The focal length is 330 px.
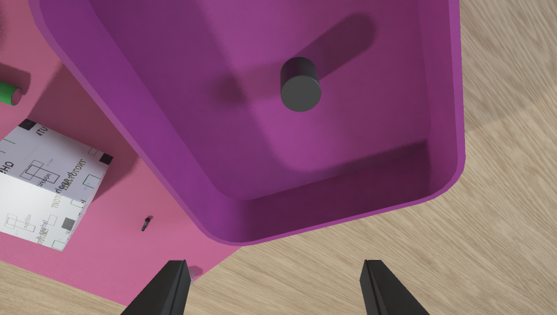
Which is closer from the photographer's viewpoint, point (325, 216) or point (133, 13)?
point (133, 13)

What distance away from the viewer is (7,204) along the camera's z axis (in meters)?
0.244

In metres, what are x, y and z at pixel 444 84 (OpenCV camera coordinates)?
(0.103, -0.045, 0.207)

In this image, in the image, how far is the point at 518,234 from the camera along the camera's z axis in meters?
0.361

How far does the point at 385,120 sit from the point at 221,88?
130 millimetres

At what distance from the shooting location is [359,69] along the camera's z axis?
238 mm

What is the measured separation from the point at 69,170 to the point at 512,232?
430mm

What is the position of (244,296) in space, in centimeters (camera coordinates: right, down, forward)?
(-4.4, 18.1, 43.5)

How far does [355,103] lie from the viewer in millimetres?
255

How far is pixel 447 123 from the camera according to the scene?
224 mm

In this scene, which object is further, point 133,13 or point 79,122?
point 79,122

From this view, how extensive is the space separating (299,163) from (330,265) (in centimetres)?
16.6

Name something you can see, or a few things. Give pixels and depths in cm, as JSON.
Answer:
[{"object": "bin", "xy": [238, 121], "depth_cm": 26.4}, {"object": "box", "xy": [46, 184], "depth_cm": 23.8}, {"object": "bolt", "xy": [146, 222], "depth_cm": 33.4}, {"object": "cylinder", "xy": [299, 84], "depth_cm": 21.1}]

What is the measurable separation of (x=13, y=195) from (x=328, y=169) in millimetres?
241

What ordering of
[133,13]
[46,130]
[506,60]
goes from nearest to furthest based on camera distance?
1. [133,13]
2. [506,60]
3. [46,130]

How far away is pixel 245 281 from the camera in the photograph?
41.3 cm

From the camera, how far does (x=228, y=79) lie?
241 millimetres

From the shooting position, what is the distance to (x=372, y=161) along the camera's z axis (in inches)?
11.44
